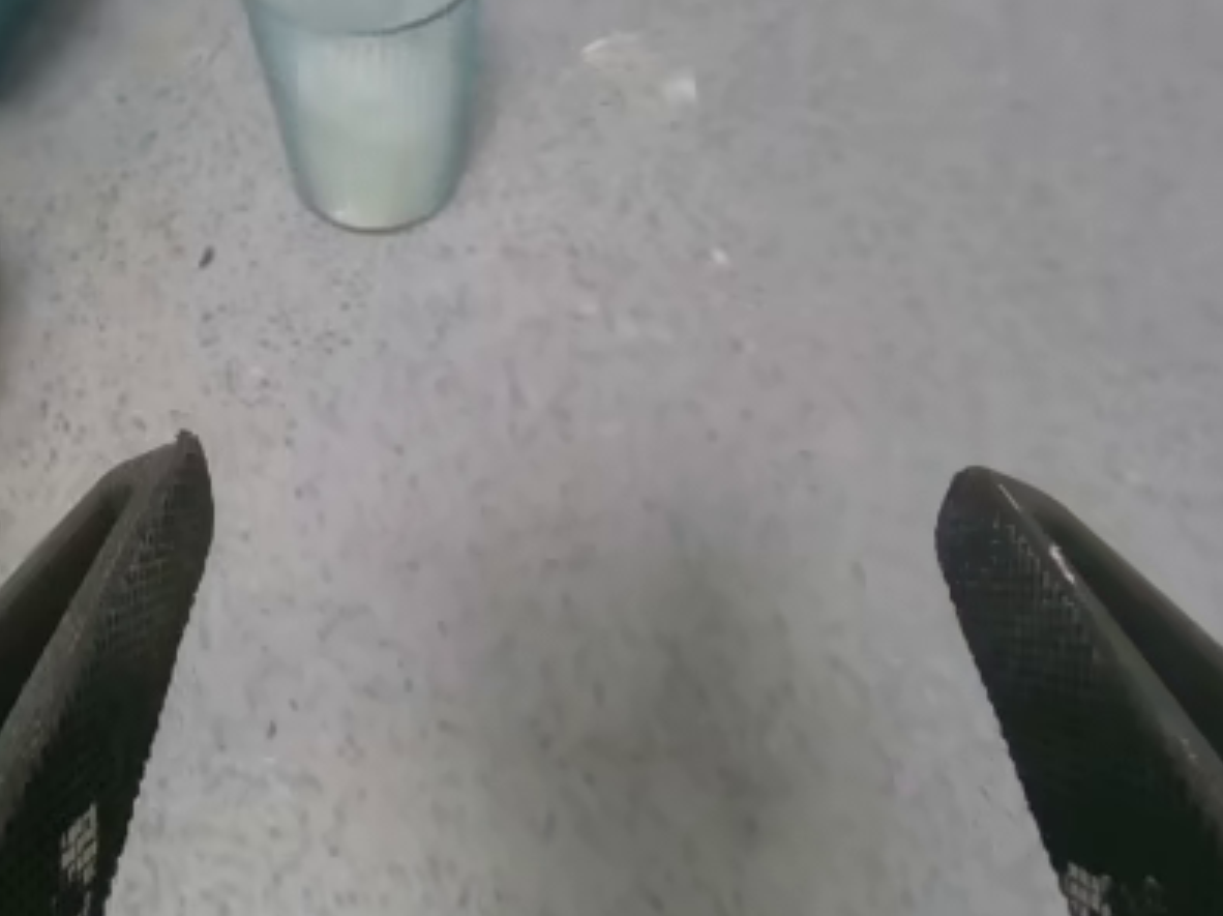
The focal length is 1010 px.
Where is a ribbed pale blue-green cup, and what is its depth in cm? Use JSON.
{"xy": [355, 35], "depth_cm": 32.0}
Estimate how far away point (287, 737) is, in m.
0.339
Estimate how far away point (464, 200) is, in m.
0.430
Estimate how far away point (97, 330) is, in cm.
39.6
